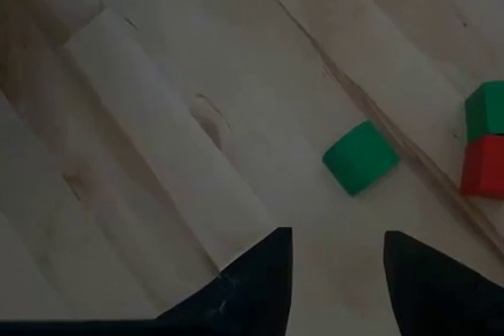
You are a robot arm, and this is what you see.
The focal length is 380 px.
Prompt: If this image were displayed mirrored, would the green block located at [361, 158] show up on the right or left half?
Response: left

Prompt: Would light from a torch held at the red block located at [503, 157] have to travel left or right across the picture to reach the green block located at [361, 158]?
Response: left

Prompt: Would you be wrong to say the red block located at [503, 157] is in neither the centre nor the right of the picture?
Response: yes

